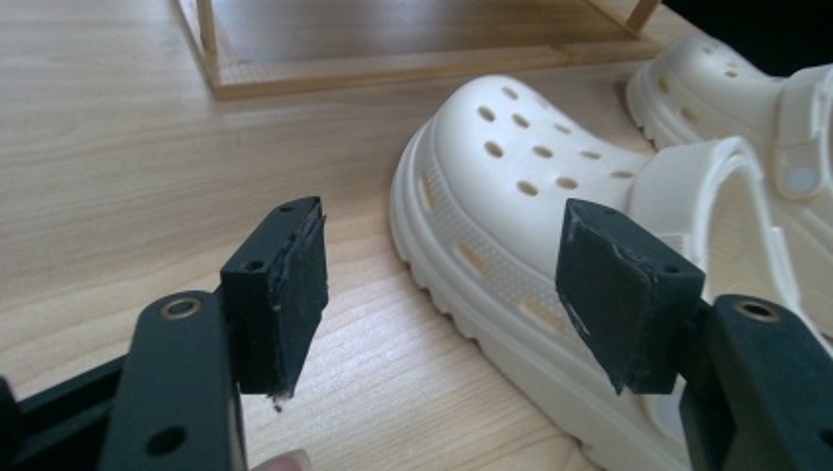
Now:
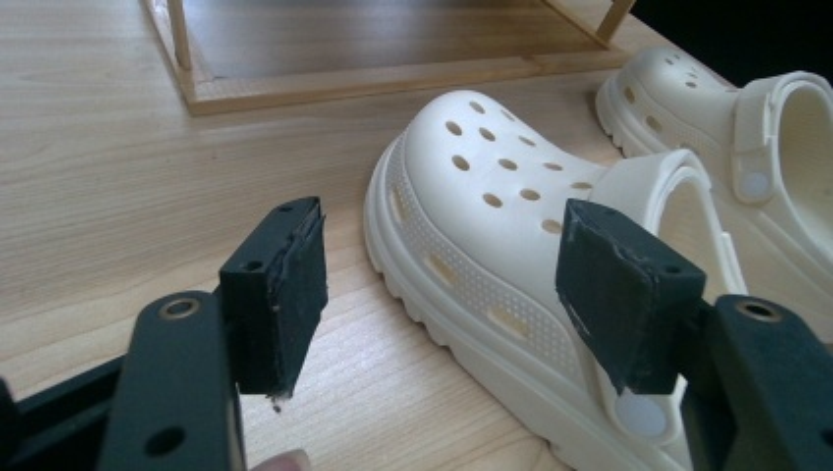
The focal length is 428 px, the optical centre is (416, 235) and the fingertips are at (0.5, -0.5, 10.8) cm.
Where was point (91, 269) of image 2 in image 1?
[116, 251]
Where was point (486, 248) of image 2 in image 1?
[519, 237]
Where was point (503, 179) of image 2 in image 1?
[539, 167]
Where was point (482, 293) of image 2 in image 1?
[514, 284]
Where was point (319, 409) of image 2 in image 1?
[344, 399]
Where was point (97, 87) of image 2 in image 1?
[123, 69]
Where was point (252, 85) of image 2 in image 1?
[277, 69]
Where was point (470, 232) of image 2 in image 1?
[503, 221]
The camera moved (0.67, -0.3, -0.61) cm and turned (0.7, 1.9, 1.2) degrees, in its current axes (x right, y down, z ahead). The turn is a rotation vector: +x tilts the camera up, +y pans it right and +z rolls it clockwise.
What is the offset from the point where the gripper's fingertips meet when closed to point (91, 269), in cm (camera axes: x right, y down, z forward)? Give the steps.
Match in image 1: (116, 251)
Lens distortion: small
Without the rotation = (116, 251) rotated by (-0.7, -1.9, -1.2) degrees = (95, 263)
Disparity in y = 263 - 269 = -6 px, too small to triangulate
Depth ~ 18.1 cm
Right of the camera ~ -13.9 cm
Down from the camera ~ 1.5 cm
From the fingertips = (right, down, depth) - fingertips = (-13.9, 1.5, 18.1) - (0.5, -0.5, 10.8) = (-14.4, 2.0, 7.3) cm
Would closing now pinch that exact spot? no
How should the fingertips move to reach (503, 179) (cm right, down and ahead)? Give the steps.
Match in image 1: (539, 167)
Lens distortion: small
Without the rotation = (539, 167) rotated by (-0.7, -1.9, -1.2) degrees = (522, 171)
Disparity in x = 522 - 503 = 19 px
Pixels from centre = 522 - 416 = 106 px
Depth = (focal length * move right - pixels from centre * move ahead) / disparity = (428 * 0.67 - 106 * (-0.61)) / 19 = (286.76 - (-64.66)) / 19 = 351.42 / 19 = 18.5 cm
Right of the camera = (x - centre x) * depth / focal length = (503 - 416) * 18.5 / 428 = 3.8 cm
Down from the camera = (y - centre y) * depth / focal length = (179 - 235) * 18.5 / 428 = -2.4 cm
From the fingertips = (right, down, depth) - fingertips = (3.8, -2.4, 18.5) - (0.5, -0.5, 10.8) = (3.3, -1.9, 7.7) cm
Would closing now pinch that exact spot? no
